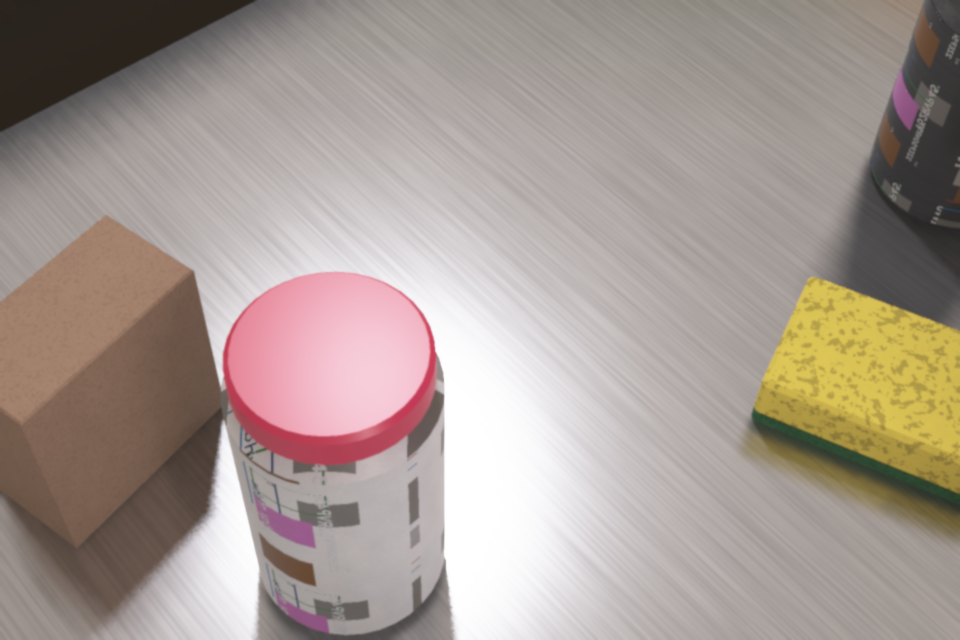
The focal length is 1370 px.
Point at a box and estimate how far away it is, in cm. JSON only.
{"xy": [99, 377], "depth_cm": 48.1}
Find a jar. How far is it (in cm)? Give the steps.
Position in the image: (339, 448)
Edges: (232, 453), (445, 453)
Size in pixels = 445 − 232 = 213 px
Actual size ≈ 6.9 cm
Distance from the camera = focal length × actual size ÷ size in pixels = 1370 × 6.9 ÷ 213 = 44.4 cm
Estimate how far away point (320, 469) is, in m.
0.415
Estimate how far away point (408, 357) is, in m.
0.420
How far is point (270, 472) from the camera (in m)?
0.418
